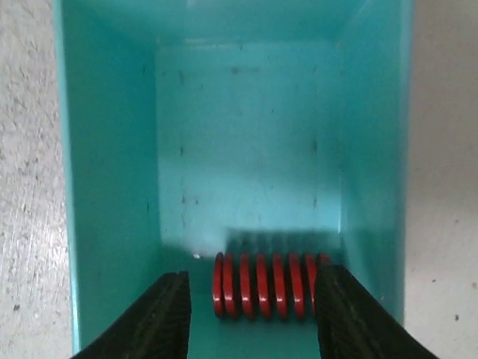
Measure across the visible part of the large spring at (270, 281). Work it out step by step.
True size ~ 2.9 cm
Edge pixels: (270, 257), (270, 318)
Size in pixels = 318 - 257 = 61 px
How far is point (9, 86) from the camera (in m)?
0.187
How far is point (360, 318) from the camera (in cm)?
6.3
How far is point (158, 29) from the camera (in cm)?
15.5
